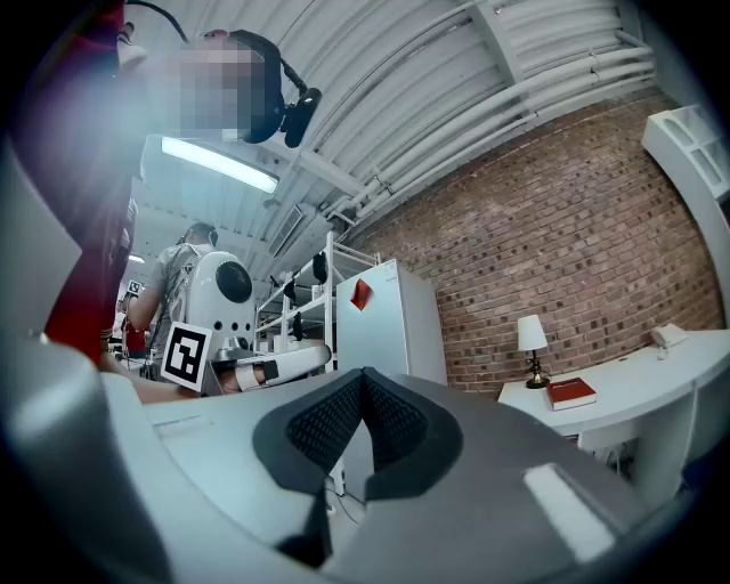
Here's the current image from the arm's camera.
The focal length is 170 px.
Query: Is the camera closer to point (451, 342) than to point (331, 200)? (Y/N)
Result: Y
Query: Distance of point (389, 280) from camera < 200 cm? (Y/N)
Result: Y
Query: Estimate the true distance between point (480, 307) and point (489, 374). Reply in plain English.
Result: roughly 45.4 cm
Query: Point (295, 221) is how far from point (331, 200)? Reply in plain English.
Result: They're about 54.4 cm apart.
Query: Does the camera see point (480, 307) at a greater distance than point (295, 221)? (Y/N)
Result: N
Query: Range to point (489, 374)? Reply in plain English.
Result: It's about 90.3 cm away.
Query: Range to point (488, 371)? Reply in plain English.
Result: The camera is 91.5 cm from point (488, 371).
